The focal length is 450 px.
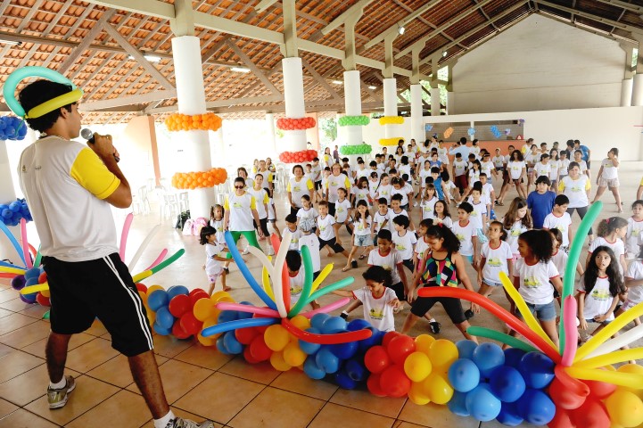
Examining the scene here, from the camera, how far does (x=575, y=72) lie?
18.8 m

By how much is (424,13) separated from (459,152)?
6.99 metres

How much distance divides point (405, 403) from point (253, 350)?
996mm

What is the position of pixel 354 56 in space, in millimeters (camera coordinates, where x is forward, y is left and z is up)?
(12141, -899, 4289)

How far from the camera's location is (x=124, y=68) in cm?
1162

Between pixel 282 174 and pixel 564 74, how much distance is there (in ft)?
44.2

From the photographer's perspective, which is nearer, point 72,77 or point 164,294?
point 164,294

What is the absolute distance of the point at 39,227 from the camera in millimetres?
2125

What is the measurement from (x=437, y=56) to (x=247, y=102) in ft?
32.7

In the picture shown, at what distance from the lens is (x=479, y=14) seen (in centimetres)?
1736

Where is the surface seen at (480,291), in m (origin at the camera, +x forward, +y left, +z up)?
(3.73, -1.33, -0.65)

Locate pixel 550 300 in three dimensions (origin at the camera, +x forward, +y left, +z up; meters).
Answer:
(3.12, -1.61, -0.61)

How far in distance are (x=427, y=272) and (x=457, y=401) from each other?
1.30 meters

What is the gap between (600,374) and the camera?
200cm

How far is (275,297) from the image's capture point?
2822 millimetres

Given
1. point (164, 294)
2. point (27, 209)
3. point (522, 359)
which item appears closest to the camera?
point (522, 359)

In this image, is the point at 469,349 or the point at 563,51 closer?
the point at 469,349

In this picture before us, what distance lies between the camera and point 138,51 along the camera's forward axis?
9461 millimetres

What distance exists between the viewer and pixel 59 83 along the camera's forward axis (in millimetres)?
2098

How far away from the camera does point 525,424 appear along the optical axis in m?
2.29

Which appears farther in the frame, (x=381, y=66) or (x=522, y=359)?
(x=381, y=66)

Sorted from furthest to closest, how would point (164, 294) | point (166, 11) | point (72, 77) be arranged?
point (72, 77), point (166, 11), point (164, 294)

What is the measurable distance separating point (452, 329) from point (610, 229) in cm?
149
